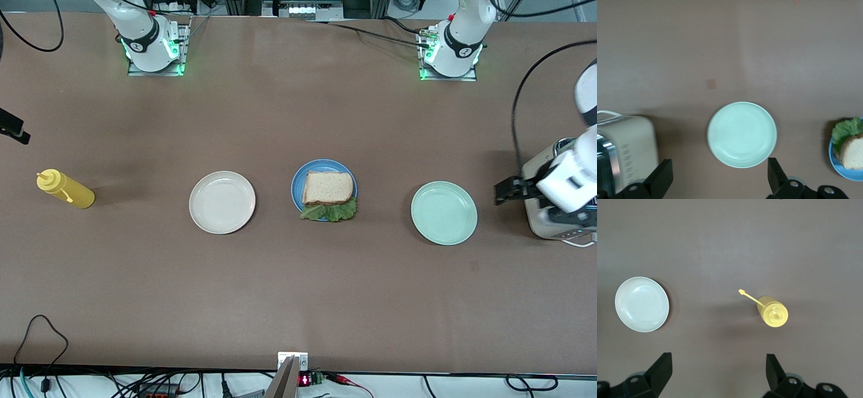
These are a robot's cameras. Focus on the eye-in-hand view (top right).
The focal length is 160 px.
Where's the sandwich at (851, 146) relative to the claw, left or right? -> right
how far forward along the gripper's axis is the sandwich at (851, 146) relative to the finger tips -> 267 mm
